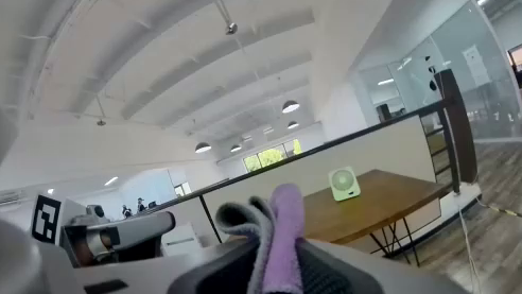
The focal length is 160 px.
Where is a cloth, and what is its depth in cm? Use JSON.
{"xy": [277, 248], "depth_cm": 9.3}
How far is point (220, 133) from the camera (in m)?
6.180
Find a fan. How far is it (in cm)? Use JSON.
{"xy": [343, 186], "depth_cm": 77.4}
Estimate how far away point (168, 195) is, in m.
5.106
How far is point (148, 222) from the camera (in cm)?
14.0
